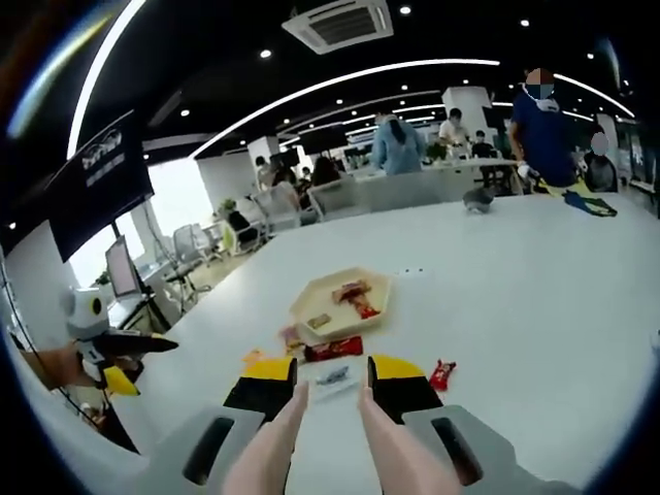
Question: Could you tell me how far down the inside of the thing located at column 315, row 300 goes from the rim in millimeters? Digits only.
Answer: 29

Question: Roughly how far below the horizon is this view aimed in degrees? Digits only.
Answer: 20

